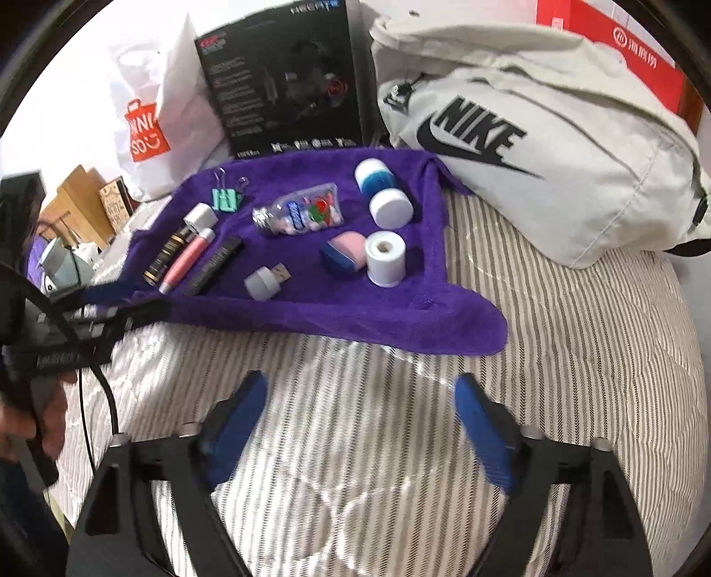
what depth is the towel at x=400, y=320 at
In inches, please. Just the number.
6.2
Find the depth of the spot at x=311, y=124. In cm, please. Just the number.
30.6
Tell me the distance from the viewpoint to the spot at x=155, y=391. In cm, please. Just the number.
18.4
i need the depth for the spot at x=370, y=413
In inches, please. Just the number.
6.5
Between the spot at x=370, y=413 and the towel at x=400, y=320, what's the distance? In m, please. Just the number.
0.064
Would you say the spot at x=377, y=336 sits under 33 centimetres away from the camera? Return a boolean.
True
